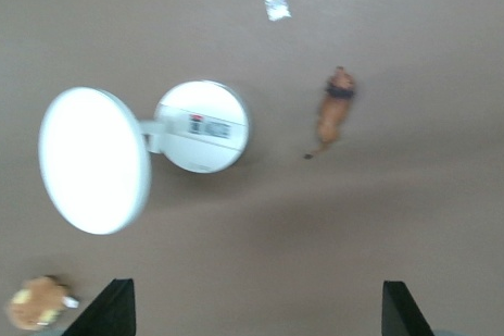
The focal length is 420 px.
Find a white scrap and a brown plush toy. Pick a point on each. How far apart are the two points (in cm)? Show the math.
White scrap: at (275, 8), depth ≈ 53.4 cm
Brown plush toy: at (37, 303), depth ≈ 58.3 cm
Offset across the image ≈ 51.9 cm
Depth offset = 58.3 - 53.4 = 4.9 cm
Straight-line distance = sqrt(offset across the image^2 + depth offset^2) = sqrt(51.9^2 + 4.9^2) = 52.1 cm
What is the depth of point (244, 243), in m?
0.587
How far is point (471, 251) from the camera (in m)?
0.569
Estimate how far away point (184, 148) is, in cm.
53.3
